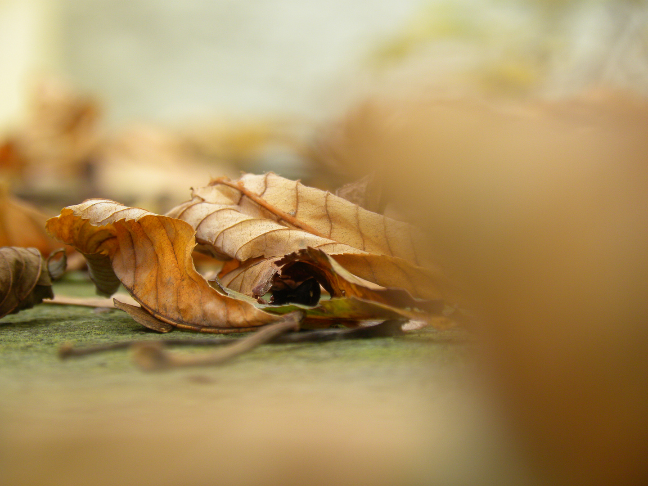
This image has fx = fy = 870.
Q: Is the thin twig near (284,337) nearer to the camera than the beech leaf near (302,227), or the other way round?
[A] the thin twig [B] the beech leaf
A: [A]
Q: Estimate the actual length of the thin twig near (284,337).
[A] 0.164 metres [B] 0.084 metres [C] 0.630 metres [D] 0.321 metres
A: [B]
